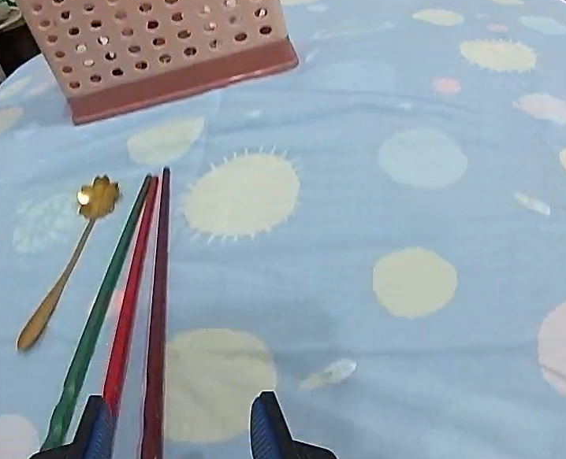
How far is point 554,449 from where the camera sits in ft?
0.443

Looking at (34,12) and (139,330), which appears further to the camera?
(34,12)

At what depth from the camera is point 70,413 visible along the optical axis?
17.3 centimetres

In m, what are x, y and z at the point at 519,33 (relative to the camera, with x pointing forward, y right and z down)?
(0.364, 0.210, -0.171)

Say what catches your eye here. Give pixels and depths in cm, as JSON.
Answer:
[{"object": "maroon chopstick", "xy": [152, 430], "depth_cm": 16.3}, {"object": "red chopstick", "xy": [127, 312], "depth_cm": 20.7}]

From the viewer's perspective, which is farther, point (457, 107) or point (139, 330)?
point (457, 107)

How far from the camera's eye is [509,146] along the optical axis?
9.84 inches

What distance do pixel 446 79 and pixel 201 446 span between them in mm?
273

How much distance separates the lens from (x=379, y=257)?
20.8cm

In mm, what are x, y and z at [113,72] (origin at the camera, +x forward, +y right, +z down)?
(339, -122, -121)

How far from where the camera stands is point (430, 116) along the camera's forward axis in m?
0.280

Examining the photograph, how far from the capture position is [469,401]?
0.155 metres

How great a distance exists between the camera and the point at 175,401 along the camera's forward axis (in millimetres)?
173

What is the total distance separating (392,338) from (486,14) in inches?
14.30

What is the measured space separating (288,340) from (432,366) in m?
0.057

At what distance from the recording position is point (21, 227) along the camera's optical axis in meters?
0.275

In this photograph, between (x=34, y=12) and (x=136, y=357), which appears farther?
(x=34, y=12)

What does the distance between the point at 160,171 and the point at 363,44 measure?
0.197 meters
